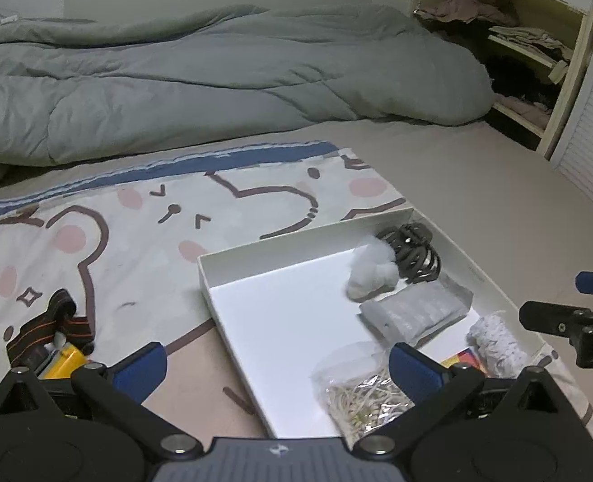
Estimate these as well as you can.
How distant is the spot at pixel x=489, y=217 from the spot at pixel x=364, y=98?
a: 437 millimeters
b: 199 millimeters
a
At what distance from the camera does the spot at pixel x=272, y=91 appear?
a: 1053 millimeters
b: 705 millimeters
b
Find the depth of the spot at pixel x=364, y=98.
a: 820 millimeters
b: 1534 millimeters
a
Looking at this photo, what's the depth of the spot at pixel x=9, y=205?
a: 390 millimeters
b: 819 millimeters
a
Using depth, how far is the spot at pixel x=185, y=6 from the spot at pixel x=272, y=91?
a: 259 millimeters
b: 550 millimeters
b
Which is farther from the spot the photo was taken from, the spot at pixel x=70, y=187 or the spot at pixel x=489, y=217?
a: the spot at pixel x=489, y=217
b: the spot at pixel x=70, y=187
a
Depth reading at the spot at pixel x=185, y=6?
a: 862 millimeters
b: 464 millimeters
a
